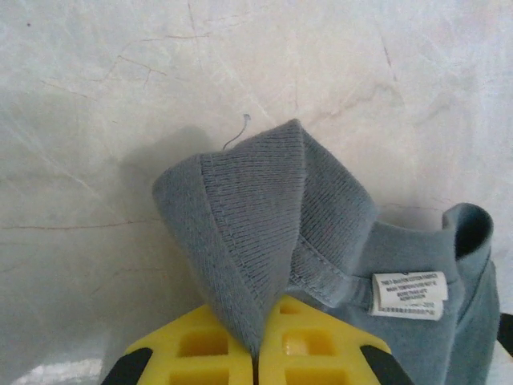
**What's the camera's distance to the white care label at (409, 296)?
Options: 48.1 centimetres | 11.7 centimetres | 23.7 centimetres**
11.7 centimetres

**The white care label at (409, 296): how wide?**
1.7 centimetres.

